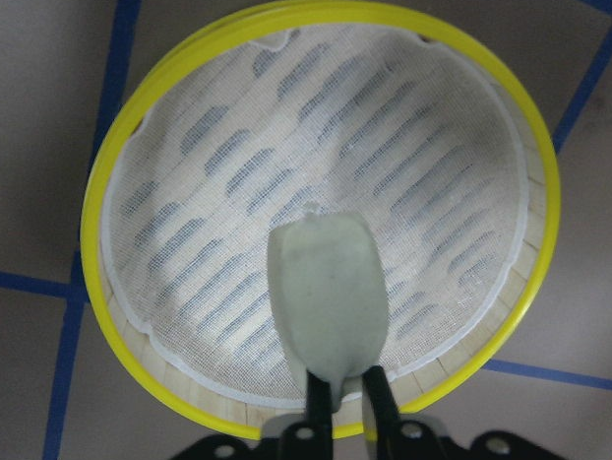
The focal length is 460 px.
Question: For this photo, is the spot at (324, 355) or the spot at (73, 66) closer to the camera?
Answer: Closer: the spot at (324, 355)

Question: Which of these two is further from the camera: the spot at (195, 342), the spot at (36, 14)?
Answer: That would be the spot at (195, 342).

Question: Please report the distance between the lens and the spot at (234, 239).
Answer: The camera is 23.8 cm from the spot at (234, 239).

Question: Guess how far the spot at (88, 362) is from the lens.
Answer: That's 28.6 cm.

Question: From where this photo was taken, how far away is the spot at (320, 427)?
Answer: 11.6 cm.

